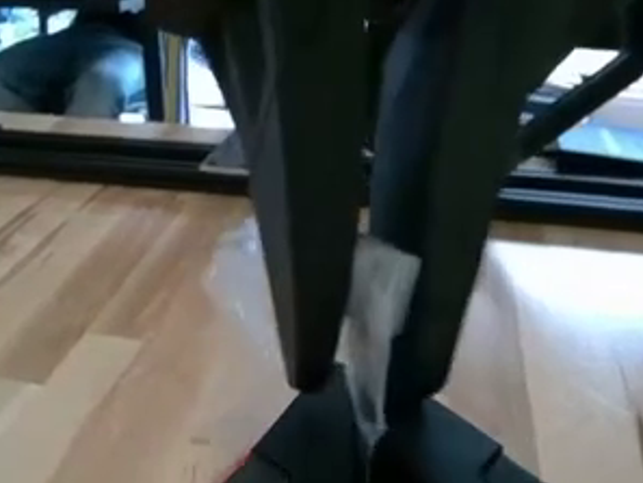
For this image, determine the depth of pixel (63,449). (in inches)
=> about 13.0in
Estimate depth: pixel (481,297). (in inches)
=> about 18.8in
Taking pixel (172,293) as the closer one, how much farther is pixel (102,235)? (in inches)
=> about 3.0in
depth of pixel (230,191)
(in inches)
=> about 24.2in
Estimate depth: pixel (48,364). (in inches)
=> about 15.3in
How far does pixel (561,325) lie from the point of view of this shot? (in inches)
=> about 17.7in
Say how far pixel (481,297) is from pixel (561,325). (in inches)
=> about 2.1in
